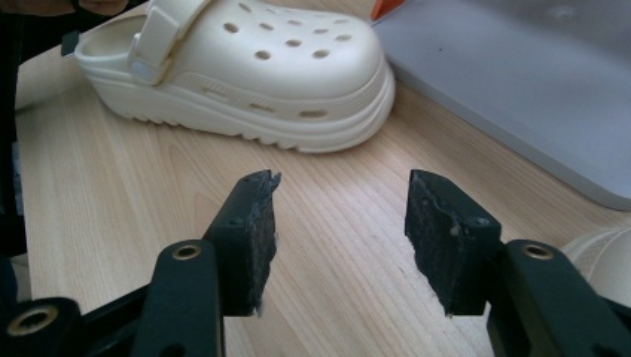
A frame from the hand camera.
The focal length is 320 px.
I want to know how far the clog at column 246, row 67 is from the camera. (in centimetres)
Approximately 20.1 centimetres.
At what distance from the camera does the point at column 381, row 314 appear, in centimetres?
It's 17.4 centimetres away.
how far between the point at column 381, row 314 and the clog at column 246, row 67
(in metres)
Straight line: 0.165 metres.
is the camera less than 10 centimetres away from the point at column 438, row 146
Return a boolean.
False
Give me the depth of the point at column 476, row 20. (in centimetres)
About 27.5 centimetres.
